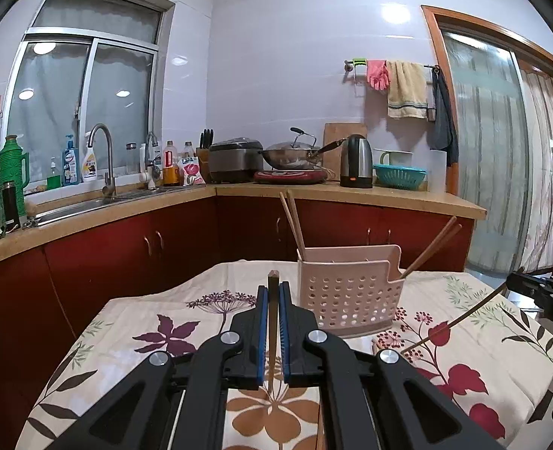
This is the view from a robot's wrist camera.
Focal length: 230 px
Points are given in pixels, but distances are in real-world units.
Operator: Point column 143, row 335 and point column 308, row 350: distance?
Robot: The estimated distance from point column 308, row 350 to point column 143, row 335 is 405 millimeters.
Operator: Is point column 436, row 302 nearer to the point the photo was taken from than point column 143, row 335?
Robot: no
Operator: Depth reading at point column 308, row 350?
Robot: From the look of it, point column 308, row 350 is 68 millimeters from the camera.
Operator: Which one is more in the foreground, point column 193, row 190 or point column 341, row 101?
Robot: Comparing point column 193, row 190 and point column 341, row 101, the smaller distance from the camera belongs to point column 193, row 190.
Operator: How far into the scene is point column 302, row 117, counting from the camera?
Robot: The distance from the camera to point column 302, row 117 is 1342 millimeters.
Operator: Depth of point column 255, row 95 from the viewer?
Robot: In this image, the depth of point column 255, row 95 is roughly 1437 millimeters.
